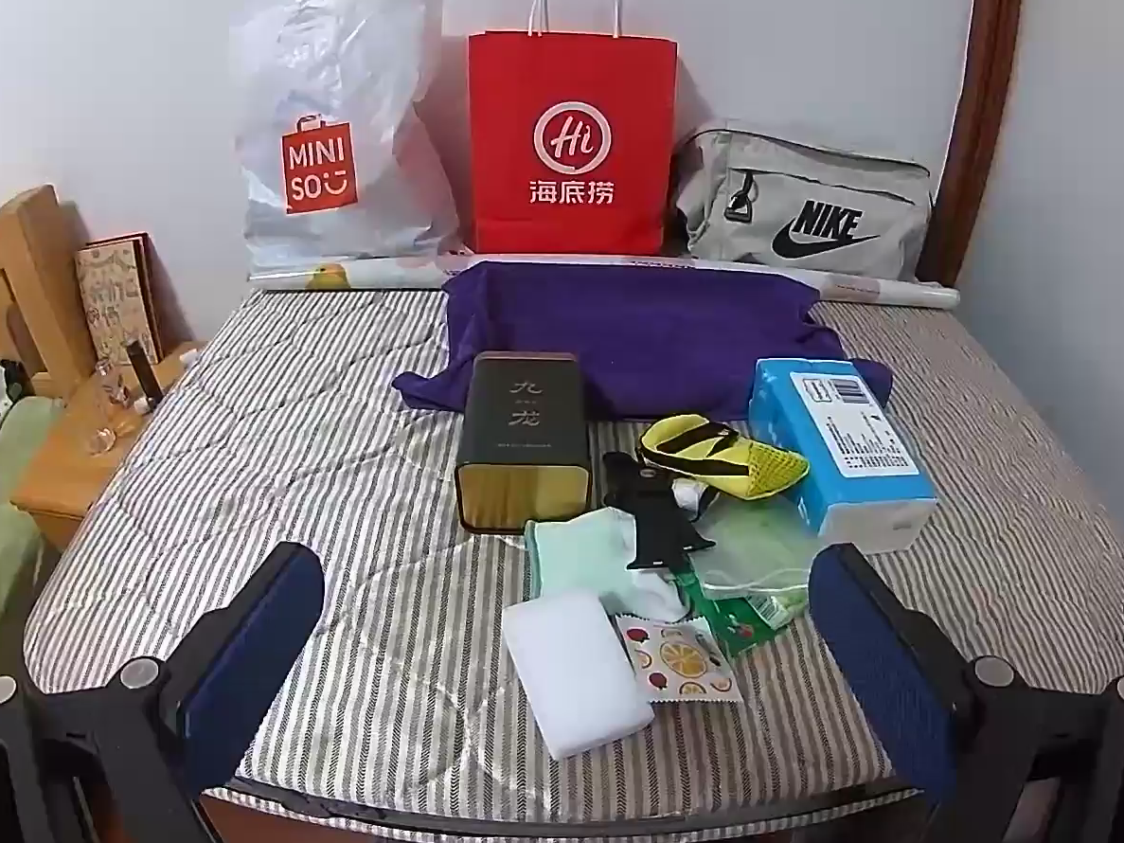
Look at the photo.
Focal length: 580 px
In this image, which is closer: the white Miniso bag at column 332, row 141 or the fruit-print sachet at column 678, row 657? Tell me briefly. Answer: The fruit-print sachet is closer.
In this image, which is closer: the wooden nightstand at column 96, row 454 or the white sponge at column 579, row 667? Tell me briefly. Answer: The white sponge is closer.
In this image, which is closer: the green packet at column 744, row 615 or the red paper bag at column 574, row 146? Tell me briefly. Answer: The green packet is closer.
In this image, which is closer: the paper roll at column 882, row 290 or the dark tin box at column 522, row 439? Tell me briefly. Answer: The dark tin box is closer.
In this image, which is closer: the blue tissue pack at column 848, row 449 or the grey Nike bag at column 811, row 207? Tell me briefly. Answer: The blue tissue pack is closer.
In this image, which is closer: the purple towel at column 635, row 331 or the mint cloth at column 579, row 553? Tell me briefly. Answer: The mint cloth is closer.
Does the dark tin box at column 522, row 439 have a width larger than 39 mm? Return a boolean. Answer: true
